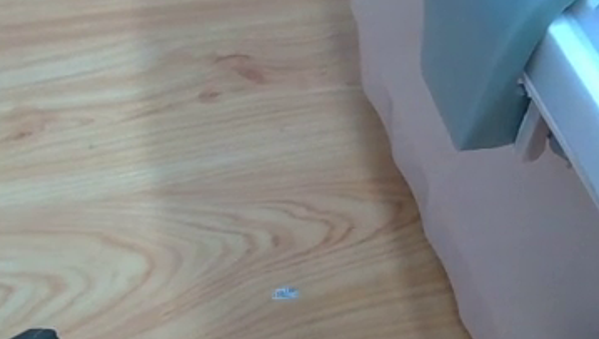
The range from the camera to pixel (367,64) is 0.268 m.
Pixel (344,299) sits 0.237 m from the camera.
From pixel (19,29) to pixel (367,64) it is 0.156 m.
Relative to the camera, pixel (322,121) sits at a depth of 0.285 m.
